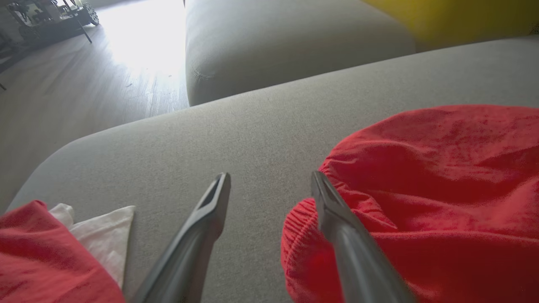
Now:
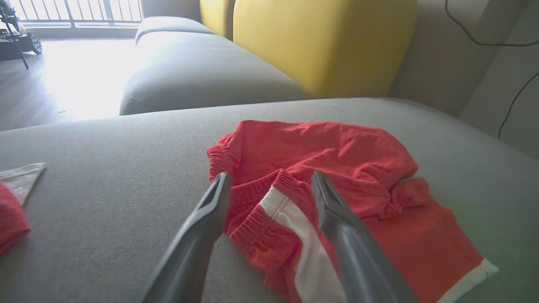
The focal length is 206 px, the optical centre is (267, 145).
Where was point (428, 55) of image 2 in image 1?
out of view
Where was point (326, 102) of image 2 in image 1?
[473, 55]
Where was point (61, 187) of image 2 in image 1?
[162, 253]
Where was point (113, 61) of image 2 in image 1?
[164, 20]
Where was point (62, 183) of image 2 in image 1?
[162, 244]
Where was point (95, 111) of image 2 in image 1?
[159, 81]
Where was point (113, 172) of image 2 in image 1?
hidden
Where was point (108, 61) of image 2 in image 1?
[160, 21]
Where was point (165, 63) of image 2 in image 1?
[226, 20]
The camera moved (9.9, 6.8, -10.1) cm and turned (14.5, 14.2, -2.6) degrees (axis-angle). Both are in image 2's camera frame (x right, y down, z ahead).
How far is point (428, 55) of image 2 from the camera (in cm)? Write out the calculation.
Same point in image 1: out of view, so can't triangulate
Depth ≈ 61.6 cm
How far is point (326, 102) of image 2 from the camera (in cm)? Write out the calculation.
Same point in image 1: (473, 55)
Lens distortion: too large to triangulate
Depth ≈ 50.8 cm
